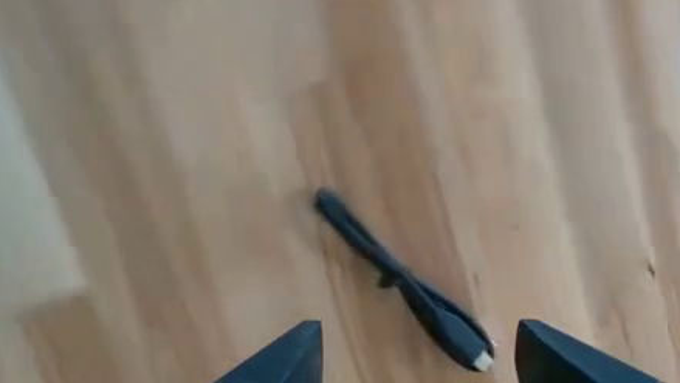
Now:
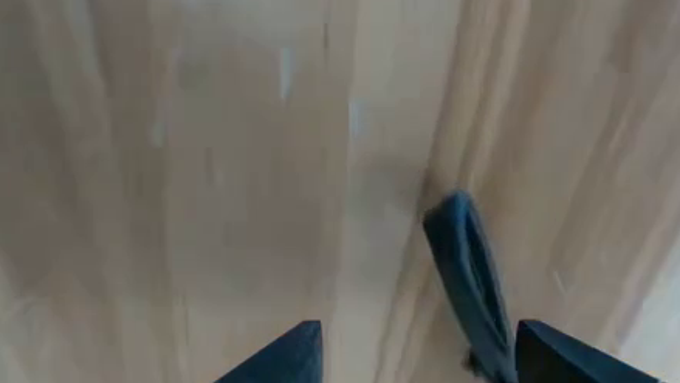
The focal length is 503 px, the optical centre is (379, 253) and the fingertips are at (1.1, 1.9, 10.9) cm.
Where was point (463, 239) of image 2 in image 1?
[343, 217]
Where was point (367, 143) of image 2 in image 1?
[283, 187]
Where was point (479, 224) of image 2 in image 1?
[345, 204]
